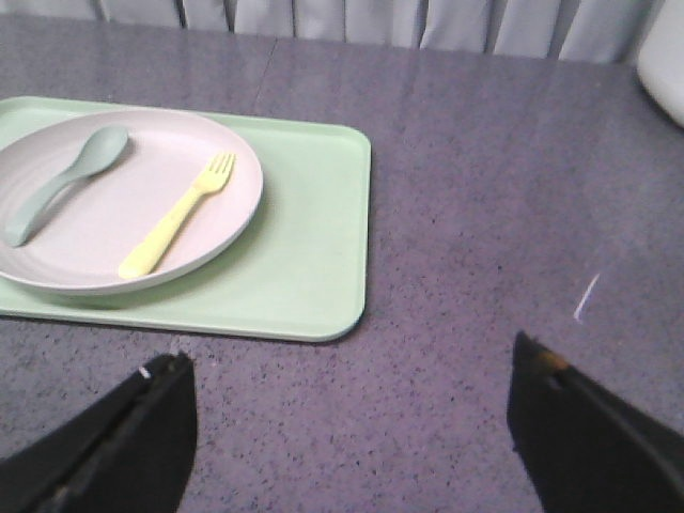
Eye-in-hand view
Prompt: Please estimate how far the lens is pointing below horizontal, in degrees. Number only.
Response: 46

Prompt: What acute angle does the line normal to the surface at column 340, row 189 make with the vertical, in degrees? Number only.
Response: 1

